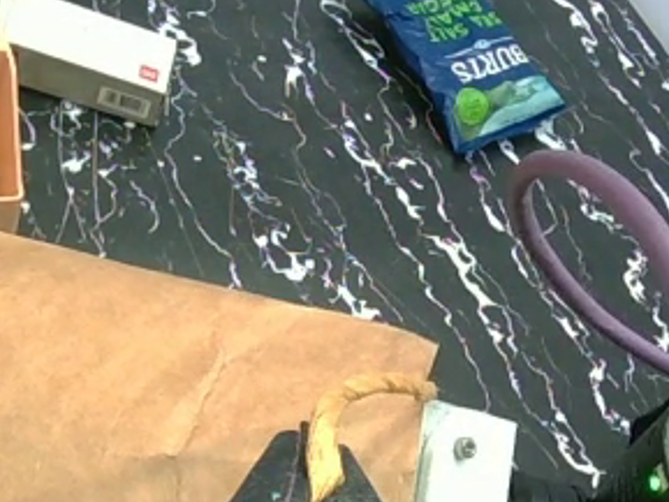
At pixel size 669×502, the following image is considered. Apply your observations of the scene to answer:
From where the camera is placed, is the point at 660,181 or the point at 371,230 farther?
the point at 660,181

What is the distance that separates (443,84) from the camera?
2.365ft

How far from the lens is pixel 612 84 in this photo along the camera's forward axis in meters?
0.869

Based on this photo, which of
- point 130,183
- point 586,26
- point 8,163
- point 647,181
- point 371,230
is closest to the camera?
point 8,163

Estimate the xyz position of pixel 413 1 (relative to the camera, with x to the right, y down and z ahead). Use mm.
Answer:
(64, -200, 756)

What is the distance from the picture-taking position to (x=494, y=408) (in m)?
0.574

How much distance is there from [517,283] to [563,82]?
0.878 feet

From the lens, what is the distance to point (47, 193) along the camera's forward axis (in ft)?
1.785

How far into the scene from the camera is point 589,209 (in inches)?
29.09

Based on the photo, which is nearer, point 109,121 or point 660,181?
point 109,121

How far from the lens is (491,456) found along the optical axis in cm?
22.1

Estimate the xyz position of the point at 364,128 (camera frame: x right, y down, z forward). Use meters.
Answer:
(0.022, -0.090, 0.691)

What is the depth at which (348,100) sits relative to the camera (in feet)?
2.312

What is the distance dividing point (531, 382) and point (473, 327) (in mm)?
53

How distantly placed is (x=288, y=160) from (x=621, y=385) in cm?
28.0

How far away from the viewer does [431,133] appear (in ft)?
2.360

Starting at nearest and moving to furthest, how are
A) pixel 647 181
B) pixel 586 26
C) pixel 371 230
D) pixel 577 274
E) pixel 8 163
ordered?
pixel 8 163 < pixel 371 230 < pixel 577 274 < pixel 647 181 < pixel 586 26

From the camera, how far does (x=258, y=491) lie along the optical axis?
112mm

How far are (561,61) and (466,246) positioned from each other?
289 millimetres

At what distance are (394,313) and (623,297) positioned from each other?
0.206 metres

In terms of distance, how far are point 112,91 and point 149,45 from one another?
0.043 meters

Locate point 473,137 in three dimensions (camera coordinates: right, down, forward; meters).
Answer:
(0.107, -0.086, 0.715)
